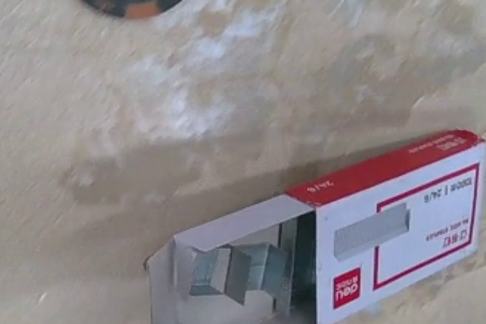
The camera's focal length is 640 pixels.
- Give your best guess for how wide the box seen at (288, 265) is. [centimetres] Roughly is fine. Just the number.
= 4
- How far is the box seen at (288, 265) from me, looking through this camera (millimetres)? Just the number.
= 168
